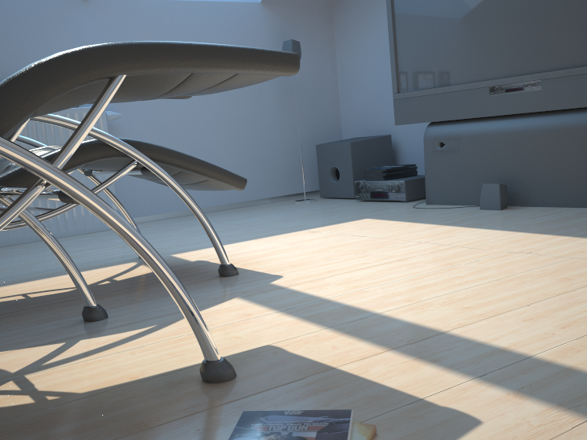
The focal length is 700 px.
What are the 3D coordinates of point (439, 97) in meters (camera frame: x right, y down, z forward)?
(0.86, -0.72, 4.16)

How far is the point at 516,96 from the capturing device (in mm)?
3792

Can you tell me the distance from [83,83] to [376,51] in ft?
13.8

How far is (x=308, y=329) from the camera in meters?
1.79

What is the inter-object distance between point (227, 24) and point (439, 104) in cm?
178

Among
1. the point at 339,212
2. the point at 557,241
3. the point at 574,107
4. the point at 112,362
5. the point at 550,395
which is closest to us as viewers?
the point at 550,395

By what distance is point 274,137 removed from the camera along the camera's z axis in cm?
535

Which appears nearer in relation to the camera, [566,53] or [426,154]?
[566,53]

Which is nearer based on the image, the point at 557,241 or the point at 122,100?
the point at 122,100

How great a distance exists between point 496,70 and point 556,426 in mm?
3055

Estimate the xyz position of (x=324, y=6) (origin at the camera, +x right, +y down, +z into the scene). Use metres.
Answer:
(0.24, -1.70, 5.57)

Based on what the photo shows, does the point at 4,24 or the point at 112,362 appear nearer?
the point at 112,362

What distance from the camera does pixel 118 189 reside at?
464 centimetres

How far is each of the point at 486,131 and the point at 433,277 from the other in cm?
189

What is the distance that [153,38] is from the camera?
15.5 feet

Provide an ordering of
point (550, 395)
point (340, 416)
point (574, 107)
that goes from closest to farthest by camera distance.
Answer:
point (340, 416)
point (550, 395)
point (574, 107)

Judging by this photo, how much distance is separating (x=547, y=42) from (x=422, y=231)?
1.24m

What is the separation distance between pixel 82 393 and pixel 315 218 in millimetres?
2756

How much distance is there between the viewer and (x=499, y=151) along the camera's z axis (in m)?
3.88

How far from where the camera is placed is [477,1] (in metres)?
3.90

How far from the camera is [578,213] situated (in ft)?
11.1

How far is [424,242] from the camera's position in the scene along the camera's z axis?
2945mm

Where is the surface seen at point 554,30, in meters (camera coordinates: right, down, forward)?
(1.31, -0.96, 3.60)
